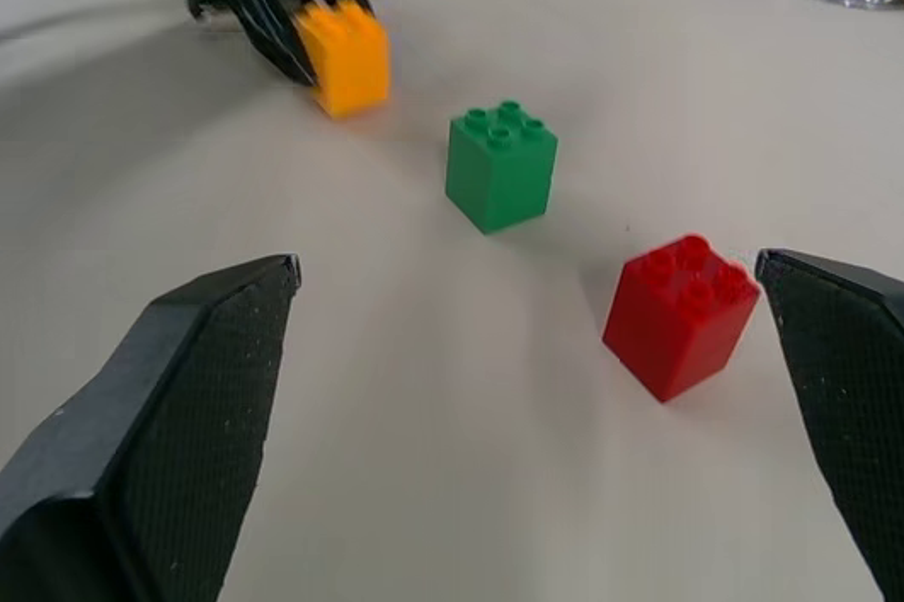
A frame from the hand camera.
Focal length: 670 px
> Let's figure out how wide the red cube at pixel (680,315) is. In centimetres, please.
4.8 cm.
